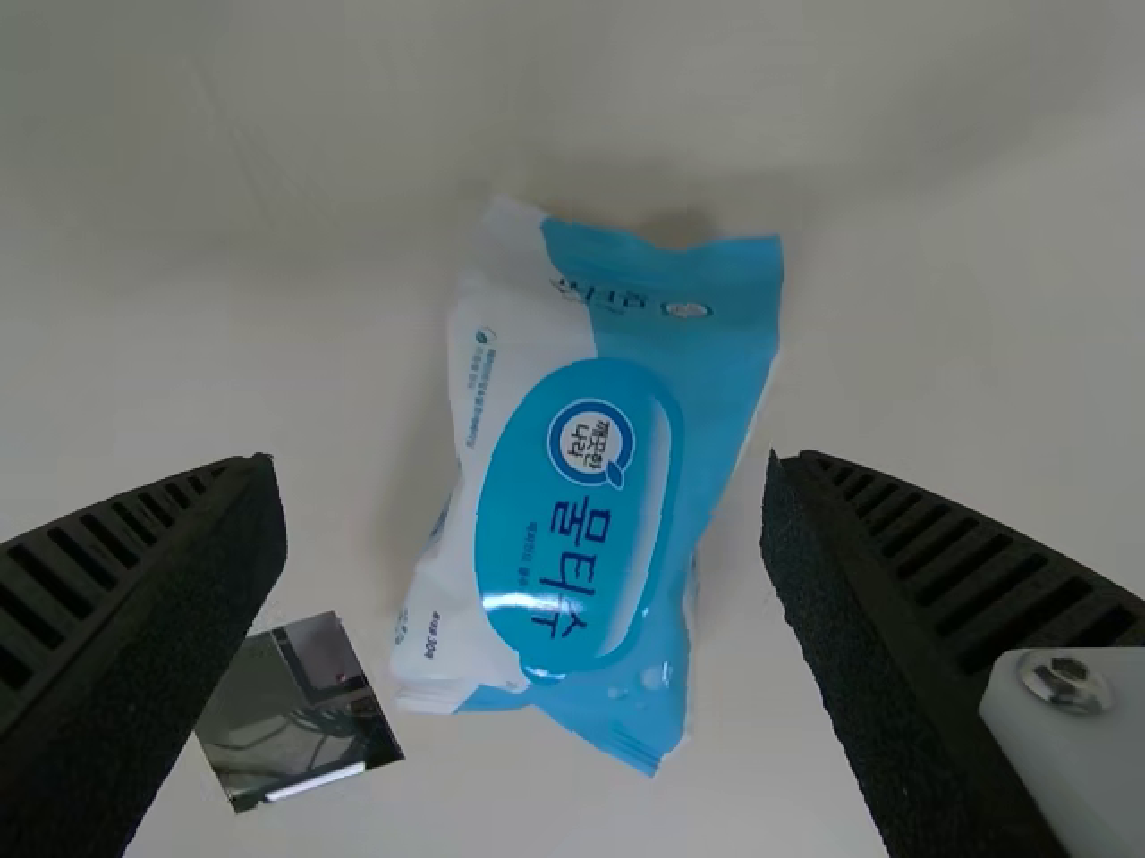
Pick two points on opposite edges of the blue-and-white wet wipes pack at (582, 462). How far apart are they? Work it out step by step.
Physical size ≈ 12.7 cm
Opposite edges: (523, 704), (637, 239)
Apparent size = sqrt((637 - 523)^2 + (704 - 239)^2) = 479 px
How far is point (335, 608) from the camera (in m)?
0.237
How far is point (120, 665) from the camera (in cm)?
7.0
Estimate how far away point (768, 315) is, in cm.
17.1
